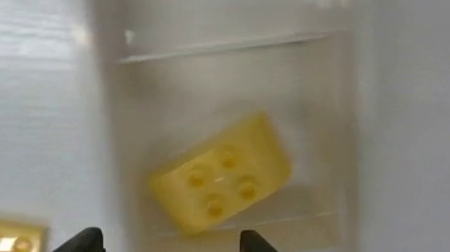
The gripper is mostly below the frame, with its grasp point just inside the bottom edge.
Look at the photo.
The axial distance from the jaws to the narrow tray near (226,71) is 9.7 centimeters.
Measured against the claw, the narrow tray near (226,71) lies right.
